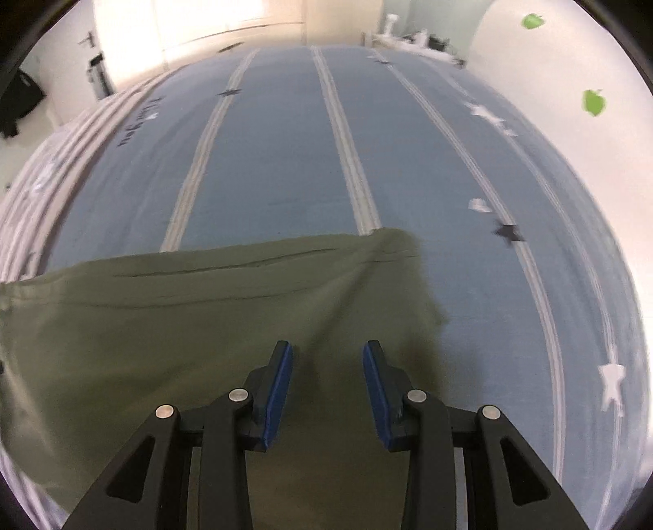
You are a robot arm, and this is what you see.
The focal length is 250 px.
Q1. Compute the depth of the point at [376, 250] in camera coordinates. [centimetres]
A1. 13.6 centimetres.

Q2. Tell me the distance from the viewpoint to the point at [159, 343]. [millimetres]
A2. 107 millimetres.

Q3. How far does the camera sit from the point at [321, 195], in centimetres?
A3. 16.6 centimetres.

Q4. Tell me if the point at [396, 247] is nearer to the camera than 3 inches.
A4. No.

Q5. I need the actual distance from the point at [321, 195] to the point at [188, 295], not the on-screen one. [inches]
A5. 4.2 inches.

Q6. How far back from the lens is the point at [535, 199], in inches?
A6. 7.0 inches.

